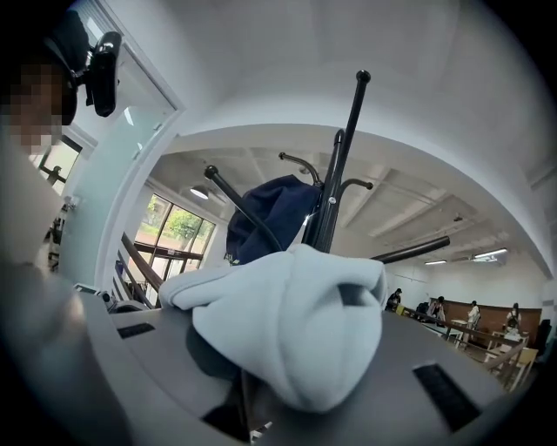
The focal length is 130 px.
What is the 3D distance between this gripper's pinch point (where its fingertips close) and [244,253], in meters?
0.099

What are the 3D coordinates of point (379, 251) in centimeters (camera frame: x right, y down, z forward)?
(417.0, 114.2, 464.3)

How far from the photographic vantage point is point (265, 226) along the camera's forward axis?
185 millimetres

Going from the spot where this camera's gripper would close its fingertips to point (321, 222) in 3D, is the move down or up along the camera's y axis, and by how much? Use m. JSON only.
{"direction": "up", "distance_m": 0.055}

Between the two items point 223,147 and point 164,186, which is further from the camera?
point 164,186

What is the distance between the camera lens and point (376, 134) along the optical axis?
51.9cm

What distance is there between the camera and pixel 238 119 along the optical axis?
2.656ft

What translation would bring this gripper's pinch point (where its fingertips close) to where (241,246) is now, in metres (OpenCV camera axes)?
(-0.055, -0.016, 0.105)

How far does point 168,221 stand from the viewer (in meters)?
3.929

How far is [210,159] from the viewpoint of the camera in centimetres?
333.3

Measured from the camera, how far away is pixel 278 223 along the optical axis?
197 millimetres

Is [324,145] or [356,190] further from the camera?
[356,190]

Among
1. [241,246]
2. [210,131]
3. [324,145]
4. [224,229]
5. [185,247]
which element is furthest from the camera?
[224,229]

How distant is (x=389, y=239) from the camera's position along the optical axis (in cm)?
423.8

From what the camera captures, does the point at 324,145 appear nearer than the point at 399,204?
Yes

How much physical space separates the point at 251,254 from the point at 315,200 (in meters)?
0.137

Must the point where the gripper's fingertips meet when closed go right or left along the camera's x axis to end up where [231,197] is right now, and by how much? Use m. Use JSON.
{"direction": "left", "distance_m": 0.061}

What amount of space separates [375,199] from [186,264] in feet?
23.993

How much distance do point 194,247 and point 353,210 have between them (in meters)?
6.595

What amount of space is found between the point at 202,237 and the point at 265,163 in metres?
4.814

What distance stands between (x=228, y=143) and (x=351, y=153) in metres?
0.922

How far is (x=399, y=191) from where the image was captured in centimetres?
236.1

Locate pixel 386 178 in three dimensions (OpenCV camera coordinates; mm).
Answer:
(2258, -960, 2240)

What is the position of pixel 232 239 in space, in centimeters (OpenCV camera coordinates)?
(-8.6, 3.0, 23.5)

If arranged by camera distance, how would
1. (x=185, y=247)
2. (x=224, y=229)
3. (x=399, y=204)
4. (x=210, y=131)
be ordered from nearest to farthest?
1. (x=210, y=131)
2. (x=399, y=204)
3. (x=185, y=247)
4. (x=224, y=229)

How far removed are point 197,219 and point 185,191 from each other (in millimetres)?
1908

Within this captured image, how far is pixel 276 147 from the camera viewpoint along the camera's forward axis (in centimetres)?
86.1
